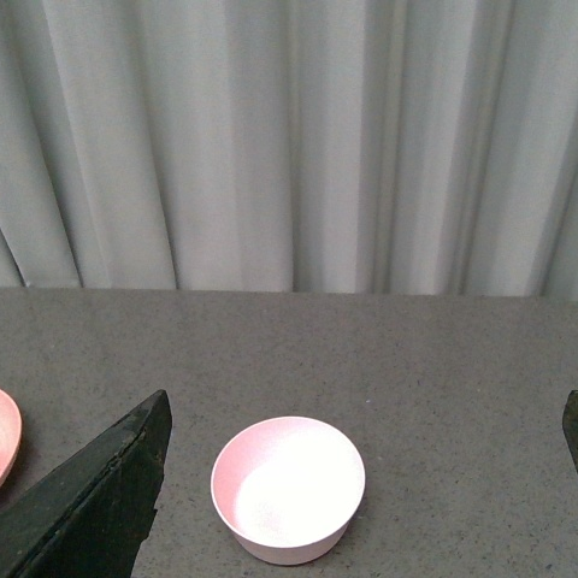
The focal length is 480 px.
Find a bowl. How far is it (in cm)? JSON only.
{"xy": [288, 488], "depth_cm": 41.7}
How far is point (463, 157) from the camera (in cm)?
61.2
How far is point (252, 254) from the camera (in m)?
0.67
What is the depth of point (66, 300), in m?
0.67
